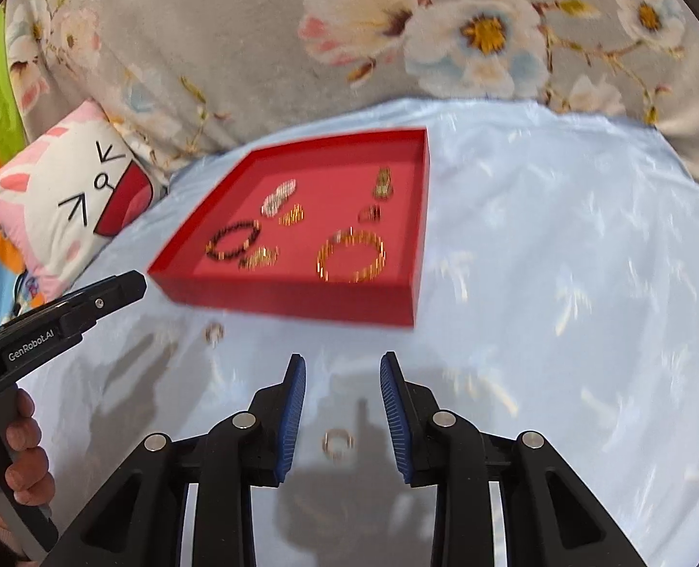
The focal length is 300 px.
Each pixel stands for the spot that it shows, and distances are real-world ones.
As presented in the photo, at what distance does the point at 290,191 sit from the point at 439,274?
8.54 inches

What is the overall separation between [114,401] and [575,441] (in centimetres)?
36.2

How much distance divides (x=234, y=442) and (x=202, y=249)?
0.958 feet

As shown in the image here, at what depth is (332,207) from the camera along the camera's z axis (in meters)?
0.316

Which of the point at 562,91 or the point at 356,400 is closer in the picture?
the point at 356,400

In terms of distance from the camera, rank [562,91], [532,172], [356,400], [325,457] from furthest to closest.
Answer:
[562,91] → [532,172] → [356,400] → [325,457]

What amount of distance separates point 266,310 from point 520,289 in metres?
0.195

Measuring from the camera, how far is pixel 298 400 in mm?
99

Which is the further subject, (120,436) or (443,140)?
(443,140)

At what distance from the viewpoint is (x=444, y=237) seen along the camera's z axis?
0.252m

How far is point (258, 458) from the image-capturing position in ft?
0.214

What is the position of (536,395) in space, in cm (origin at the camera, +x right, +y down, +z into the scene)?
(11.3, 6.6, 14.6)

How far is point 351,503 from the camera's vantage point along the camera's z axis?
0.426ft

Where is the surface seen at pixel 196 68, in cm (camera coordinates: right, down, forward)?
(-25.5, -36.6, 35.8)

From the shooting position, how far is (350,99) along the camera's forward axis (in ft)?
1.381

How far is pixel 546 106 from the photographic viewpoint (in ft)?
1.142

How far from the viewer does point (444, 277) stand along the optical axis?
22.4 cm
